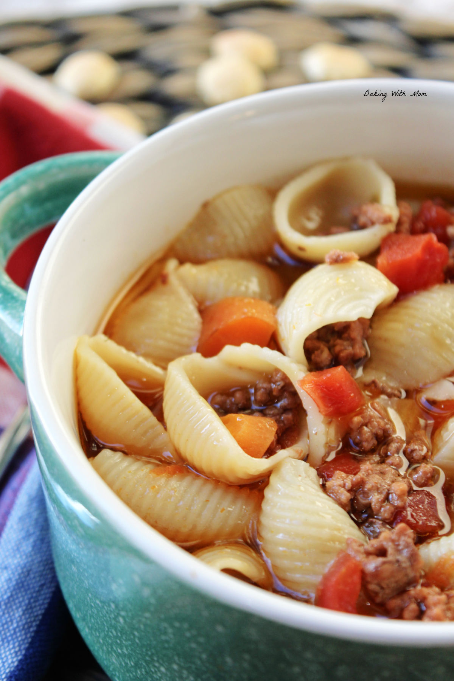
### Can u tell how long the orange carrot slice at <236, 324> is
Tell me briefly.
About 1.7 centimeters, I think.

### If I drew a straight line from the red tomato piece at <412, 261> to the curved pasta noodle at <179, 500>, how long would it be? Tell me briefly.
7.7 centimeters

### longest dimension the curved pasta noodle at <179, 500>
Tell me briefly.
3.2 centimeters or so.

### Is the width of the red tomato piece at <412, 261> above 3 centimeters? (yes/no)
no

